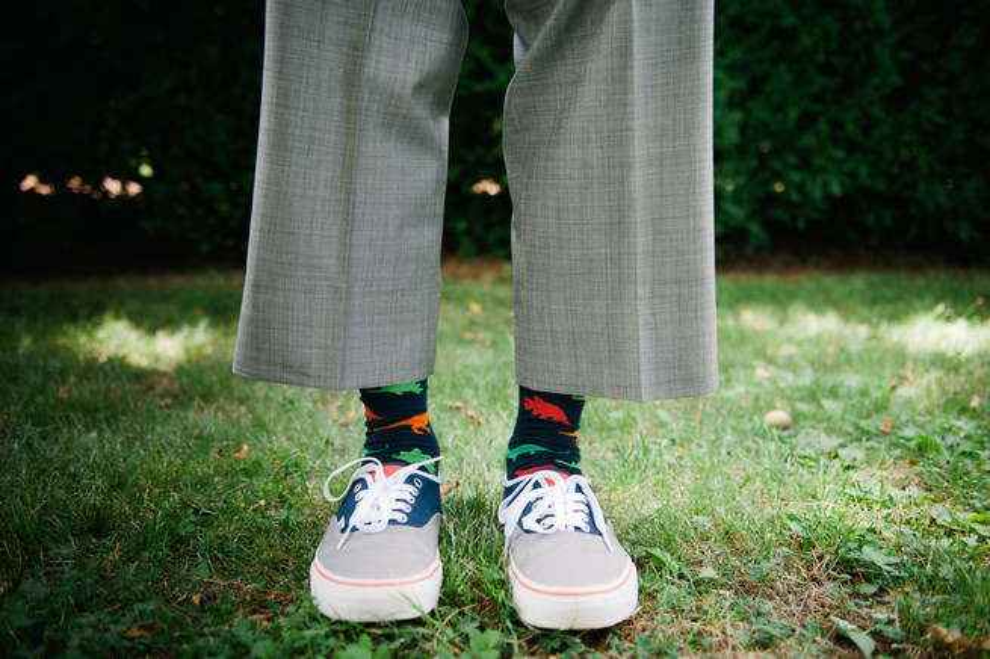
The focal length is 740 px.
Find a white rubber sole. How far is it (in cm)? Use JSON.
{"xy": [375, 594], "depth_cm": 56.4}
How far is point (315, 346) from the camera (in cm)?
63.2
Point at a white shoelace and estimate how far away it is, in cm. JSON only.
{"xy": [378, 495], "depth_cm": 66.1}
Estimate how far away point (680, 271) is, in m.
0.623
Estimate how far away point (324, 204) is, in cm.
63.0
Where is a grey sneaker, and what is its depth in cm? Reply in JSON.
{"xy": [380, 544], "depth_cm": 60.6}
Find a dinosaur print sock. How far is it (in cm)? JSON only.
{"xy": [399, 425], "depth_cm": 71.5}
